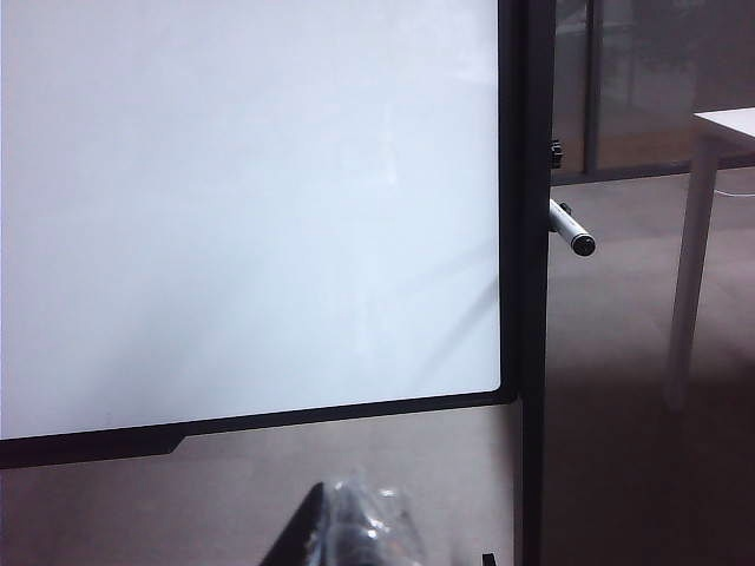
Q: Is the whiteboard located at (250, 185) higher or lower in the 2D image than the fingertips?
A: higher
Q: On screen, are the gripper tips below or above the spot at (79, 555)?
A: above
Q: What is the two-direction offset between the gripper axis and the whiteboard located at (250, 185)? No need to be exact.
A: 10 cm to the left and 8 cm down
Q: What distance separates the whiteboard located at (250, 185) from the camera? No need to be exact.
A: 43 cm
